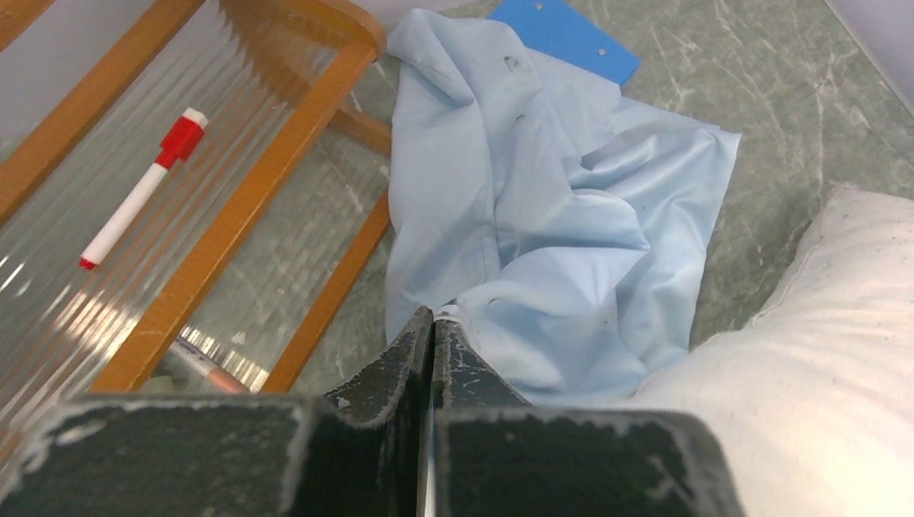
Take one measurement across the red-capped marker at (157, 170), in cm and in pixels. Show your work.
True span ~ 11.4 cm
Edge pixels: (83, 268), (202, 113)
Span in pixels = sqrt((202 - 83)**2 + (268 - 113)**2) = 195 px
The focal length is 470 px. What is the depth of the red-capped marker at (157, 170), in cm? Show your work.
Distance = focal length * true span / span in pixels = 470 * 11.4 / 195 = 27.5 cm
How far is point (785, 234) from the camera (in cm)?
48.8
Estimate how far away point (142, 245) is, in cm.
40.1
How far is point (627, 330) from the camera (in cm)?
41.8
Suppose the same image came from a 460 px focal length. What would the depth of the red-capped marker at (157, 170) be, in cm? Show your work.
Distance = focal length * true span / span in pixels = 460 * 11.4 / 195 = 26.9 cm
